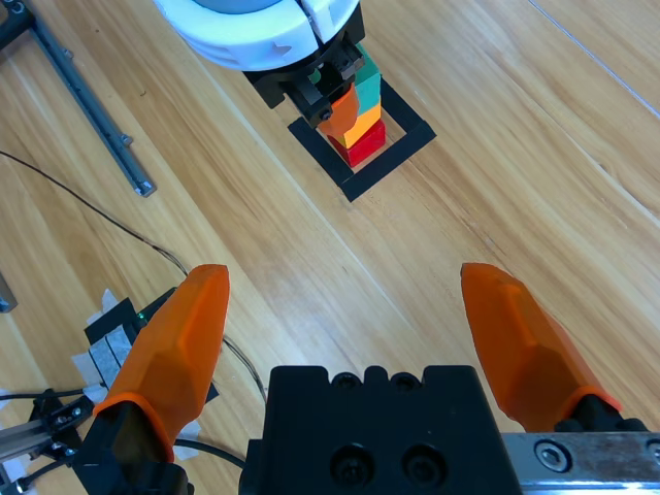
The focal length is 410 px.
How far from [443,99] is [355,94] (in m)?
0.177

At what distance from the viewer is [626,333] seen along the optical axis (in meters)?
0.328

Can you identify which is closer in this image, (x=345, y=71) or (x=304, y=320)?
(x=345, y=71)

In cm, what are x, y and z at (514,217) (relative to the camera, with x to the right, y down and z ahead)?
(16.3, -3.4, 35.5)

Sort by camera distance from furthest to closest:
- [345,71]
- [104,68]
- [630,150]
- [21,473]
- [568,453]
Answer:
[104,68], [21,473], [630,150], [345,71], [568,453]

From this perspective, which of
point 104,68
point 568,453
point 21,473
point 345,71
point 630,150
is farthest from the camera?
point 104,68

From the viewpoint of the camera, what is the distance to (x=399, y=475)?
0.208ft

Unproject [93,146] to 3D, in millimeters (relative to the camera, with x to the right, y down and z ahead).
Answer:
(-253, -117, 429)

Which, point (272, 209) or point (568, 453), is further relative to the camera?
point (272, 209)

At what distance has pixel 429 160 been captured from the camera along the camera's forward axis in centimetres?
37.4

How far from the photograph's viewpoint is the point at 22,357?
40.2cm

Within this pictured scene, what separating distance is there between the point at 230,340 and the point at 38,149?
307mm

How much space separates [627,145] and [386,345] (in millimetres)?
275

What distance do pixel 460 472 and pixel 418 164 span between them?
1.113 ft

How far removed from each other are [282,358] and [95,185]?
26.9cm

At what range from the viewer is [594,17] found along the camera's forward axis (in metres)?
0.372

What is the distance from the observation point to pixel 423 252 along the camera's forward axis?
36.2cm

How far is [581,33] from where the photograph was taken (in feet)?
1.220

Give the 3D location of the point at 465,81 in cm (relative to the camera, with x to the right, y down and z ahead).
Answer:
(12.9, -16.5, 38.1)

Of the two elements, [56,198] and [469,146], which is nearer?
[469,146]

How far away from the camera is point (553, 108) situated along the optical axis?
0.365 meters

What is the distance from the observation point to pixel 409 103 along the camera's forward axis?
15.18 inches

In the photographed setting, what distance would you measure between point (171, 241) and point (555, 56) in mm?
405
